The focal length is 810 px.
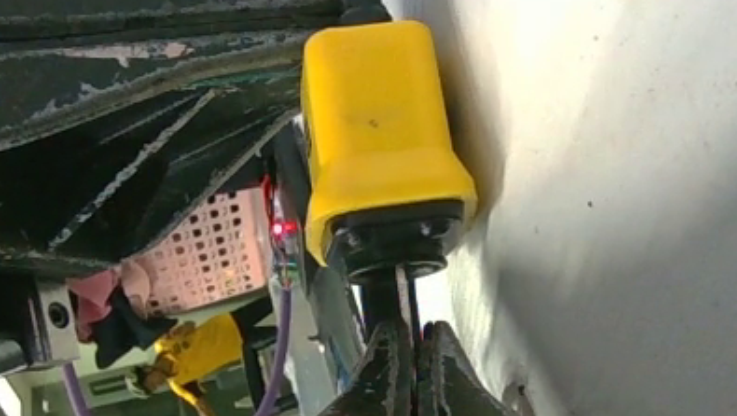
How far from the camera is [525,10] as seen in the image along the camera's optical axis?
0.11m

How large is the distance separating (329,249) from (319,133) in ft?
0.07

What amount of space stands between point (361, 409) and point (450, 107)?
0.07m

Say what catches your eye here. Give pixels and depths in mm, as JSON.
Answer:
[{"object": "key", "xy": [385, 293], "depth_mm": 144}]

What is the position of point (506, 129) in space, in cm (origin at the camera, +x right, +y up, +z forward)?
(2.1, 1.2, 12.2)

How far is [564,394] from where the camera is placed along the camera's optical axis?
0.383ft

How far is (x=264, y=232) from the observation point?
0.91 m

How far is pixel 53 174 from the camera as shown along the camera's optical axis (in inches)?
6.42

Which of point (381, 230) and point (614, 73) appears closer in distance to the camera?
point (614, 73)

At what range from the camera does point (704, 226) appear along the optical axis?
74 millimetres

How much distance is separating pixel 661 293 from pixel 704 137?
0.02m

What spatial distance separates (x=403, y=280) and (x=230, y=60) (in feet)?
0.17

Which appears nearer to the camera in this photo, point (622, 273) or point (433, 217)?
point (622, 273)

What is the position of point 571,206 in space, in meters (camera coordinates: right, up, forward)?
(0.027, 0.000, 0.103)

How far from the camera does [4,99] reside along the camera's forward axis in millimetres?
130

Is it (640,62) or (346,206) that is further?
(346,206)

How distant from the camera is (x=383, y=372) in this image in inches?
4.40

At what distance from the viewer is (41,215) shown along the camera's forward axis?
0.17 metres
